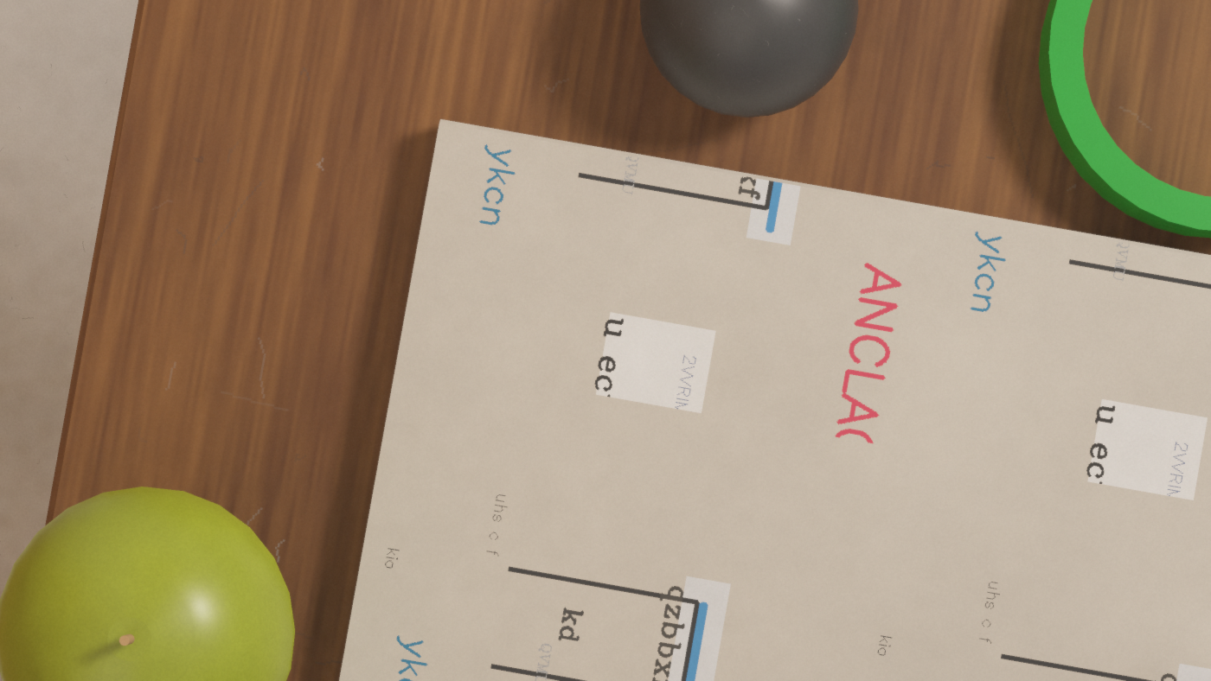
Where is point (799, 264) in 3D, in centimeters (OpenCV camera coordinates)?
(5.1, -2.0, 102.2)

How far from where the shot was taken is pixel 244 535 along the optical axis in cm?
99.0

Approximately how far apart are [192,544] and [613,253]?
5.40 inches

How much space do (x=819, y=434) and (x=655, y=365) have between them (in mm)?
47

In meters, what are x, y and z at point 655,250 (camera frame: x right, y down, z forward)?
(0.013, -0.024, 1.022)

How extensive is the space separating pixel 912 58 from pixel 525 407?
0.459 feet

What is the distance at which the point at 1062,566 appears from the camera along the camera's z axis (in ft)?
3.343

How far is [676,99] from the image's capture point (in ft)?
3.412

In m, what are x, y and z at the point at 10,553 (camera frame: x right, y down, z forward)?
(-0.259, 0.093, 1.702)

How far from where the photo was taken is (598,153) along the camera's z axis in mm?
1023

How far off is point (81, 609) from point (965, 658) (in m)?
0.230

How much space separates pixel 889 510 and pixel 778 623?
0.041 meters

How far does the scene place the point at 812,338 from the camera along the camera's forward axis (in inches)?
40.21

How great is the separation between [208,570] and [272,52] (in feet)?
0.495

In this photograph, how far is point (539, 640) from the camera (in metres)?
1.018

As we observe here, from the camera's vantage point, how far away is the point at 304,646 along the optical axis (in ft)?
3.392

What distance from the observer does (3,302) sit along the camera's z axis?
1.707 meters

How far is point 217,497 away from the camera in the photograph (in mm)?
1035
